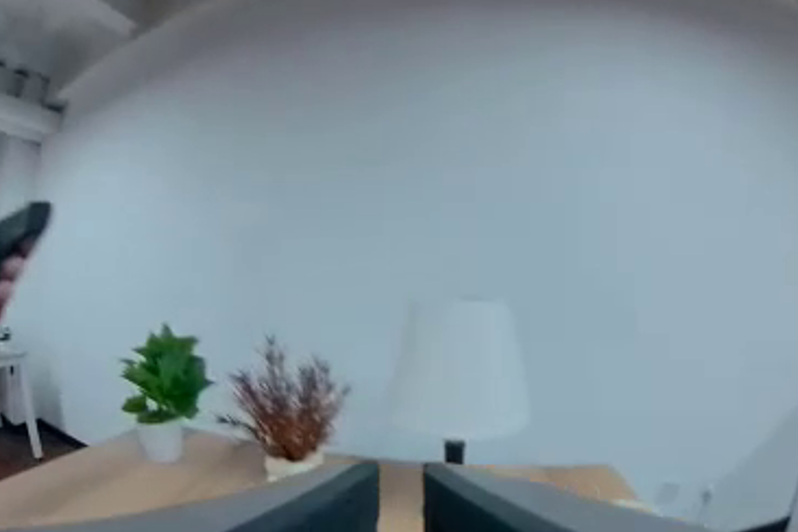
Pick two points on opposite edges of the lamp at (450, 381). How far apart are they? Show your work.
Physical span ≈ 18.6 cm
Endpoints: (391, 381), (526, 381)
Apparent span = 526 − 391 = 135 px
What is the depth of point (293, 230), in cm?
117.1
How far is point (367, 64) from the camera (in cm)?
111.5
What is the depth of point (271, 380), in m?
0.56
